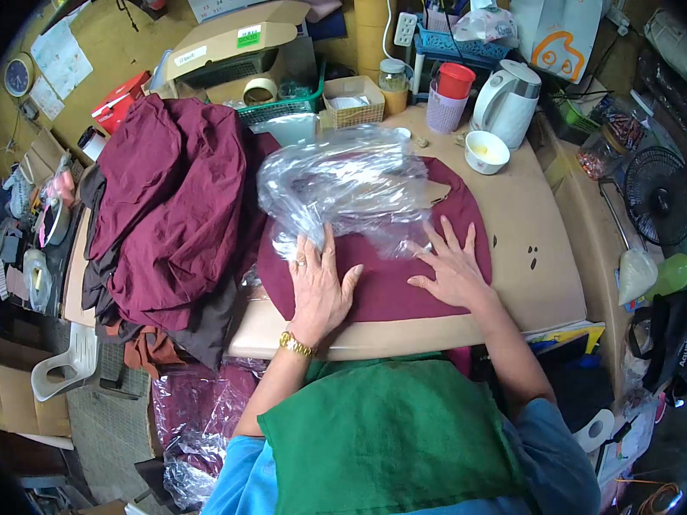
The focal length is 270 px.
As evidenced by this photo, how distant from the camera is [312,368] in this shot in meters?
0.478

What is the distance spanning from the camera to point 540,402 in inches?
9.43

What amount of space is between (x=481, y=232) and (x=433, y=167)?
0.155 m

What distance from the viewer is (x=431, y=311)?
40.6 cm

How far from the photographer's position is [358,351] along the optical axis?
0.441 meters

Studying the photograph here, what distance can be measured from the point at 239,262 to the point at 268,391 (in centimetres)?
22.2

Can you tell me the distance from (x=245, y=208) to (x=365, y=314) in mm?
277

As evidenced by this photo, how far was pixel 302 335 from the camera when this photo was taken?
348 mm

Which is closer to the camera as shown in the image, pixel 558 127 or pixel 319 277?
pixel 319 277

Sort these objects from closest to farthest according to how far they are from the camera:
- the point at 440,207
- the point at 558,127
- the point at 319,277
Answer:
the point at 319,277
the point at 440,207
the point at 558,127

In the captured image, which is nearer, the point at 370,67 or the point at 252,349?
the point at 252,349

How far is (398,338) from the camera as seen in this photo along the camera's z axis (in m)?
0.428

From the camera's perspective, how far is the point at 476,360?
573mm

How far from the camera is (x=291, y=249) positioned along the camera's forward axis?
0.402 meters

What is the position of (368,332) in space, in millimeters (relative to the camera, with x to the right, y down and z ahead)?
(42, 128, 437)

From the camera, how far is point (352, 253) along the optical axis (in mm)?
458

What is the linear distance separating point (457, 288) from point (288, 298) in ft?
0.878

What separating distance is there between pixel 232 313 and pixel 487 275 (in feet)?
1.457

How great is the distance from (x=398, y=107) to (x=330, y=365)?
633 mm

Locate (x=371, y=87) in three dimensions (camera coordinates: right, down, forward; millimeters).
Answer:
(66, -440, 576)

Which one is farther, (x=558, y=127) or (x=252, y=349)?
(x=558, y=127)

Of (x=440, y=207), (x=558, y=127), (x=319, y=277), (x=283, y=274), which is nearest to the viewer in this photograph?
(x=319, y=277)

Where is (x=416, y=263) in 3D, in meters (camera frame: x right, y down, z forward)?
(0.123, 0.011, 0.438)
